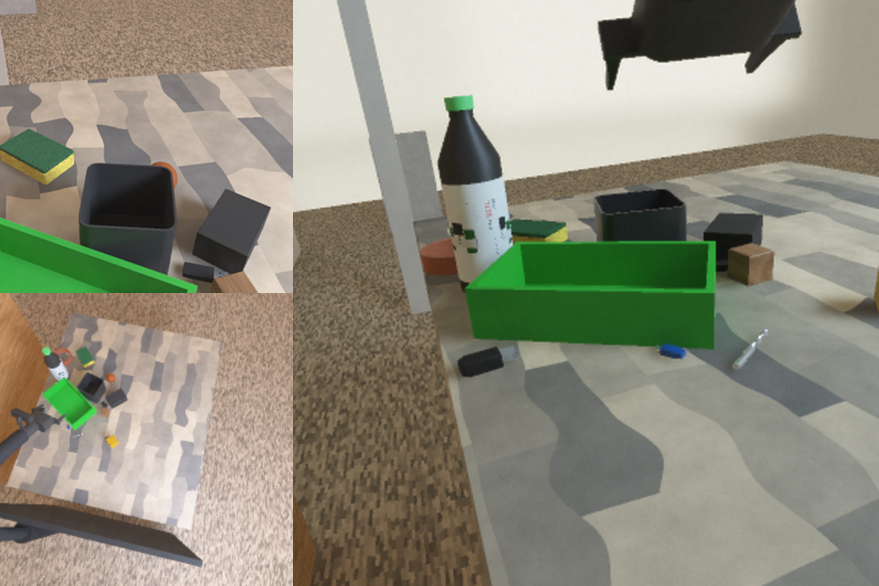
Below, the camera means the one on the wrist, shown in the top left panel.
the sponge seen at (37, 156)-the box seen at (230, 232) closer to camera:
The box
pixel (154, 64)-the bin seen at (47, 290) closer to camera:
The bin seen at (47, 290)
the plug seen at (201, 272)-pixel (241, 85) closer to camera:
The plug seen at (201, 272)
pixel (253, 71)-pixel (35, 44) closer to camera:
Pixel (253, 71)
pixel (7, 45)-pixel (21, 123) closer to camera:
Pixel (21, 123)
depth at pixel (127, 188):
0.451 metres
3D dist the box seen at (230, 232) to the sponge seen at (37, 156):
0.277 metres
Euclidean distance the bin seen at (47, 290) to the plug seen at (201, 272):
0.164 metres
